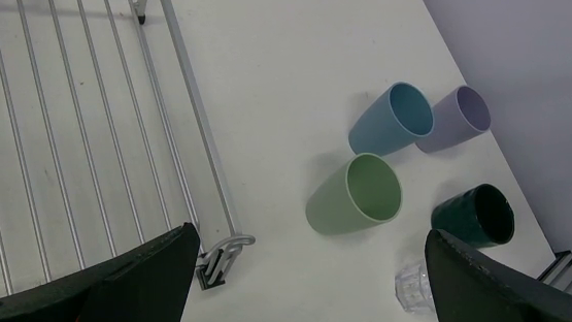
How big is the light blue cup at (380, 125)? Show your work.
True span ≈ 11.8 cm
Endpoints: (349, 142), (427, 101)
Span in pixels = √((427 - 349)² + (142 - 101)²) = 88 px
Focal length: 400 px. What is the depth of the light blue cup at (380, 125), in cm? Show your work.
Depth = focal length · true span / span in pixels = 400 · 11.8 / 88 = 53.6 cm
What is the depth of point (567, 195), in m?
0.771
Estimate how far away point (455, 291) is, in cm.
11.7
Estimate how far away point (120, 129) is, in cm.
40.8
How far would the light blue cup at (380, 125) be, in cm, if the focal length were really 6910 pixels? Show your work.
Depth = focal length · true span / span in pixels = 6910 · 11.8 / 88 = 926.6 cm
